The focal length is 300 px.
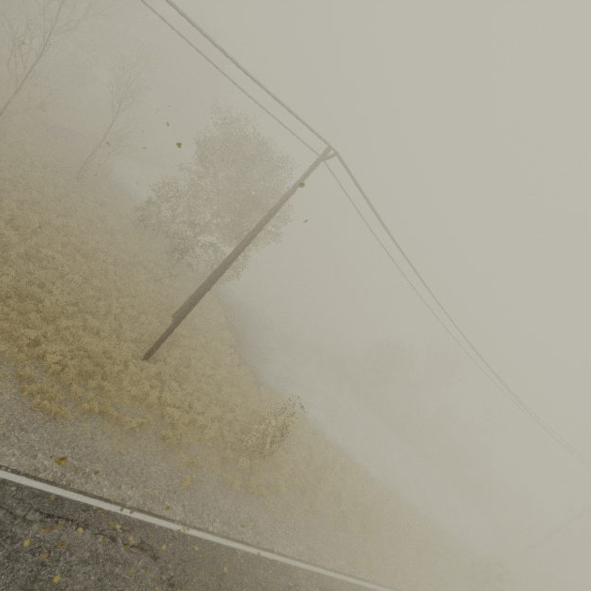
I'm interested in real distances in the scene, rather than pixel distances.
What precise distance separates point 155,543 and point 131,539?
73 cm

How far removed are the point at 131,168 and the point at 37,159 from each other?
14.1 metres

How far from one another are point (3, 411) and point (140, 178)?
95.0ft

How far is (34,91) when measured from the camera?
26960 mm

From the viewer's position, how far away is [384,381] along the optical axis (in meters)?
33.5

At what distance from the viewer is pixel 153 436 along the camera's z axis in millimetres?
11451

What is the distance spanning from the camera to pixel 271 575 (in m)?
10.7

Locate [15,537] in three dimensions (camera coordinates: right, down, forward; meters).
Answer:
(-6.48, 5.59, 6.94)

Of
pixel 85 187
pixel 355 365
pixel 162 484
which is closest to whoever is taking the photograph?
pixel 162 484

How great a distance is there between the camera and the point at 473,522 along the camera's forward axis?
29726 mm

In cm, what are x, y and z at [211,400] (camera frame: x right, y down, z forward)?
(-429, 535, 1533)

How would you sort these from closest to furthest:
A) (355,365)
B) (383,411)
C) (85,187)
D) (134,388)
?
(134,388)
(85,187)
(383,411)
(355,365)

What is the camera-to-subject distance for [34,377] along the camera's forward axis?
993 centimetres

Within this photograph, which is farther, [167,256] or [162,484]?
[167,256]

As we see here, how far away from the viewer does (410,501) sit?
76.3 ft

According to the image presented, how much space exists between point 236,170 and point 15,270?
12824 mm

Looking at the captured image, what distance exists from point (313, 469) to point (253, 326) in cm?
1208

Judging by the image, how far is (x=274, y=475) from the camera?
1460cm

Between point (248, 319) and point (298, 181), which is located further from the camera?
point (248, 319)

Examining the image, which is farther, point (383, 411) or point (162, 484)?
point (383, 411)

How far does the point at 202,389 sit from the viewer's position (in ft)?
50.4

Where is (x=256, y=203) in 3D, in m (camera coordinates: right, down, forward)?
(-2.38, -5.65, 18.38)
